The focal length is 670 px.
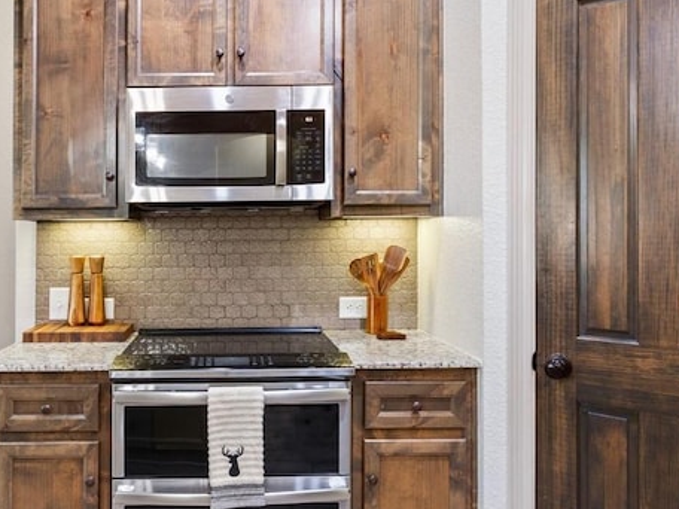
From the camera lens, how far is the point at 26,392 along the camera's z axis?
76.5 inches

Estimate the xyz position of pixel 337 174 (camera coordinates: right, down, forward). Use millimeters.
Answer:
(-10, -281, 2405)

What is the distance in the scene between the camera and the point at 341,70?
94.9 inches

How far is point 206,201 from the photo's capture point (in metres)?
2.31

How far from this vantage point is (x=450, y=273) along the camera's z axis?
2.39 metres

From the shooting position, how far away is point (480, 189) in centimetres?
212

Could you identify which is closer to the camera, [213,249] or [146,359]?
[146,359]

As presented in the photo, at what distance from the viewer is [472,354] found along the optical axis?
2.15 metres

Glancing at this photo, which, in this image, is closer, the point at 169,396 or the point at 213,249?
the point at 169,396

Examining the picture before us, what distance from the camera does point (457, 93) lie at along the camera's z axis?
232 centimetres

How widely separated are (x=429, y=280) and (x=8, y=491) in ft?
5.41

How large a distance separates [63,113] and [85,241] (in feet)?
1.80

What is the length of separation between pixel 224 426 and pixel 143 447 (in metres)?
0.26

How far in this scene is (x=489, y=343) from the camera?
6.78 feet

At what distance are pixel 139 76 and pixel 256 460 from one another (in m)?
1.37

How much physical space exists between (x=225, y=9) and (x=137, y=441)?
1502 mm

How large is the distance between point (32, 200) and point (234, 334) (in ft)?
2.95

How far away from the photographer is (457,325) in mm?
2310

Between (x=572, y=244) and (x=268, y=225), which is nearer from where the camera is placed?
(x=572, y=244)

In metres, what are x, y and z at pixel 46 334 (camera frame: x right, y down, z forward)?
(-1.06, 0.29, 2.36)

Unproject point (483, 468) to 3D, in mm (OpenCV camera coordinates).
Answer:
(443, 661, 2072)
